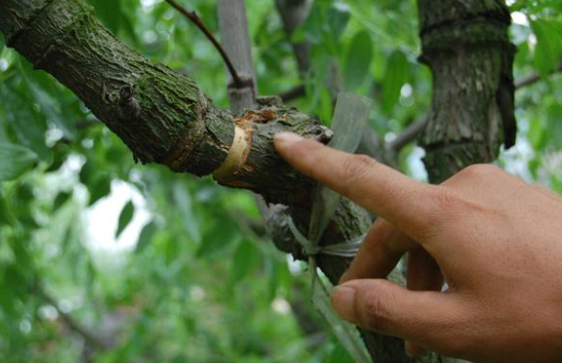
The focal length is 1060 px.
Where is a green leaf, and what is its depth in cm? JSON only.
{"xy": [394, 80], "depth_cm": 93.0}
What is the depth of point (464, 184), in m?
0.597
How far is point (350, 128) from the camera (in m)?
0.631
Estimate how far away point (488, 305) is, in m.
0.563
